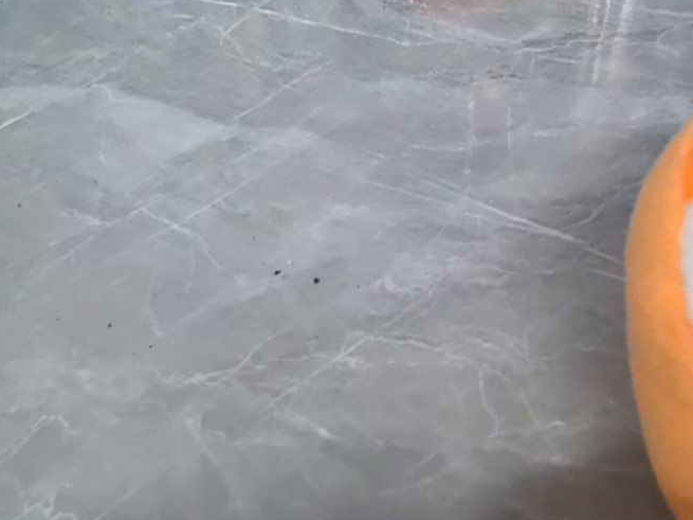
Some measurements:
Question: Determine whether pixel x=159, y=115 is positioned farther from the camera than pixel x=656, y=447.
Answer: yes

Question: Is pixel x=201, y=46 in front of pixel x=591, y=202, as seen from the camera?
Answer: no

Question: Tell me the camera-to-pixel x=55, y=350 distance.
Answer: around 22.7 cm

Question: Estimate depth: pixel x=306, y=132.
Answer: around 28.7 cm

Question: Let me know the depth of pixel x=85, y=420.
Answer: around 21.0 cm

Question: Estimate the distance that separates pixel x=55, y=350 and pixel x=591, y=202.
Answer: around 18.5 cm

